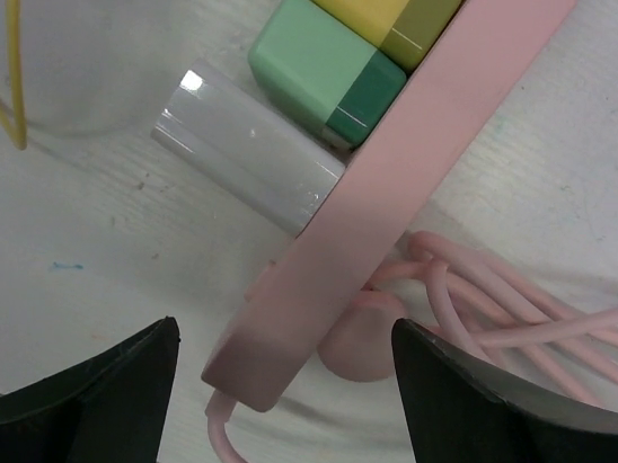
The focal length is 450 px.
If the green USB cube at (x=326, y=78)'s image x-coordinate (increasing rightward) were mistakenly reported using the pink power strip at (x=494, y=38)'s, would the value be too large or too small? too large
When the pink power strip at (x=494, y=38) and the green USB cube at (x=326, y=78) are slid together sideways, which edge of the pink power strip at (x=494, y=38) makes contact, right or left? left
